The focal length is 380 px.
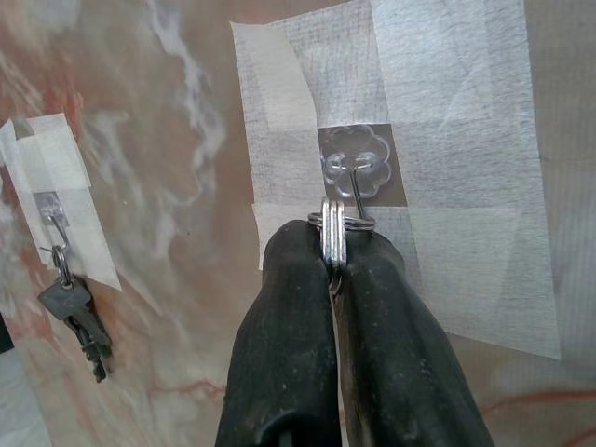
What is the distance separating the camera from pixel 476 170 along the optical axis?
9.8 cm

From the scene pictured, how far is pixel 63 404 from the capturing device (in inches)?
14.01

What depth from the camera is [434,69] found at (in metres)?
0.10

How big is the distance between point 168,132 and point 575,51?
0.461 feet

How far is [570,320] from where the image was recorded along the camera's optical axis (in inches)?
3.80

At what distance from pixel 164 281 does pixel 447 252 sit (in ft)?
0.48

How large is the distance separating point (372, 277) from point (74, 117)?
19.1 centimetres

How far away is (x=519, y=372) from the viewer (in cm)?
10.8

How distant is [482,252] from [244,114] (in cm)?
9.1

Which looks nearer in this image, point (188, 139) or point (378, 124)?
point (378, 124)

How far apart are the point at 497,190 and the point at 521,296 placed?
0.03 m

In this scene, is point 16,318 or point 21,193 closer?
point 21,193

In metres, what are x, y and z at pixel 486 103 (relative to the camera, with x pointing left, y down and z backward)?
(-0.047, -0.030, -0.092)

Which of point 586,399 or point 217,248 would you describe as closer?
point 586,399

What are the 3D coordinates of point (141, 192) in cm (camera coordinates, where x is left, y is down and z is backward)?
(7.8, -1.6, -18.2)

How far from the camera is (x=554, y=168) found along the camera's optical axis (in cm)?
8.8

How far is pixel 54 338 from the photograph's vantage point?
0.32 metres

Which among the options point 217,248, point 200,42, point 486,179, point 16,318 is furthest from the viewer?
point 16,318

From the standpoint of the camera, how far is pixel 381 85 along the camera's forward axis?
0.341 feet

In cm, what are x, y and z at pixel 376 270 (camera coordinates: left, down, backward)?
(-1.7, 1.0, -8.1)

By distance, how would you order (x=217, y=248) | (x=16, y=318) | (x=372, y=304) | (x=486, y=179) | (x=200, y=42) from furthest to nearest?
(x=16, y=318) → (x=217, y=248) → (x=200, y=42) → (x=486, y=179) → (x=372, y=304)

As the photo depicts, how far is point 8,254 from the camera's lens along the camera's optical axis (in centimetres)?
31.4

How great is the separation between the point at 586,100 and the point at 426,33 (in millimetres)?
40
